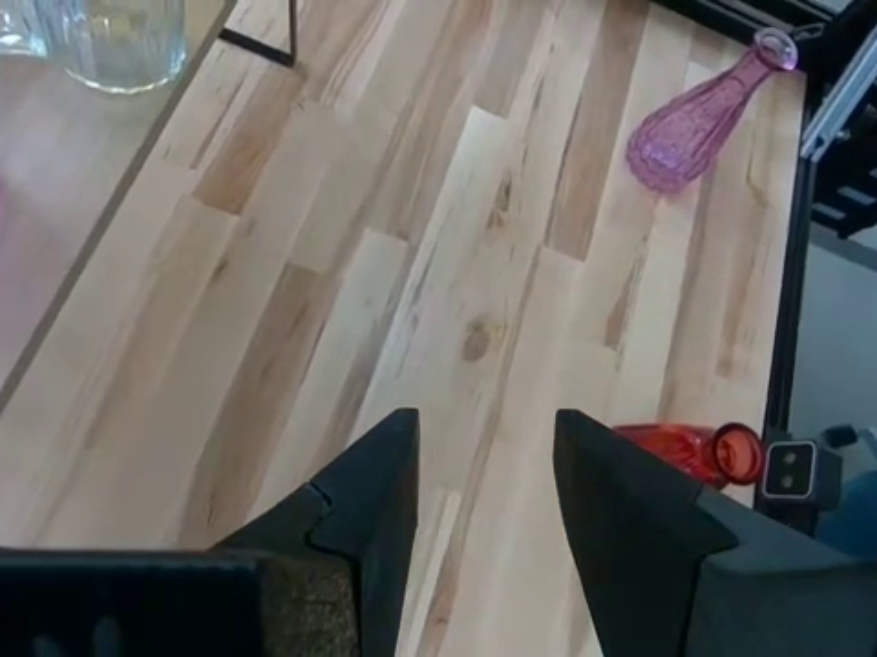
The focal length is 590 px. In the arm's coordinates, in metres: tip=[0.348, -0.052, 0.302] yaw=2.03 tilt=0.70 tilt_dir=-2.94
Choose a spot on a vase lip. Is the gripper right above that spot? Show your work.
Vase lip: pixel (775, 48)
Spot straight below the gripper: (359, 508)
Offset right in the picture ≈ 0.257 m
Offset up in the picture ≈ 0.294 m
Picture right, in the arm's axes = (cos(yaw), sin(yaw)) = (cos(2.03), sin(2.03)) = (-0.443, 0.896)
Picture up, in the arm's axes = (-sin(yaw), cos(yaw)) = (-0.896, -0.443)
Move = offset right × picture right + offset up × picture up = 0.257 × (-0.443, 0.896) + 0.294 × (-0.896, -0.443) = (-0.377, 0.100) m
Goal = tip + move = (0.348, -0.052) + (-0.377, 0.100) = (-0.029, 0.048) m
Length of the move = √((-0.377)² + 0.100²) = 0.390 m
Lined up (within 0.02 m)? 0.390 ≥ 0.02, so no
